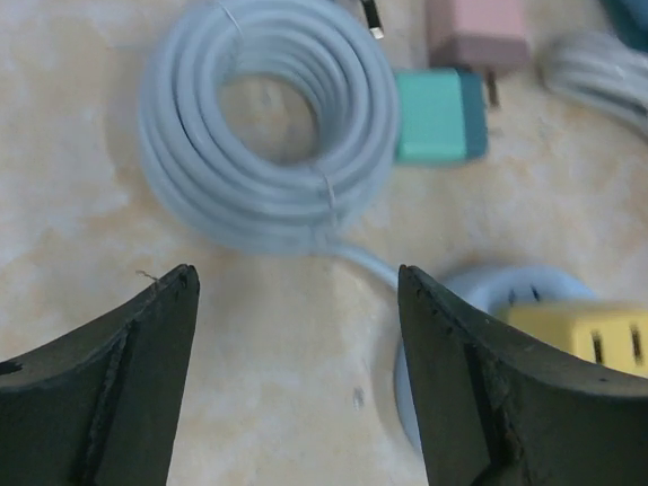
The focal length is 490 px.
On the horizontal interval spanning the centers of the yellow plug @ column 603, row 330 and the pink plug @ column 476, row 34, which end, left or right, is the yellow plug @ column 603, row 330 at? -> right
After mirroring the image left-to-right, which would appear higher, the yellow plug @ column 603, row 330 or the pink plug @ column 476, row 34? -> the pink plug
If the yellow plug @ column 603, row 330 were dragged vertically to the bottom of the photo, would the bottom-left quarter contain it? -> no
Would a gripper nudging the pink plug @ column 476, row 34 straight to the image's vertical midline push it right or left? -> left
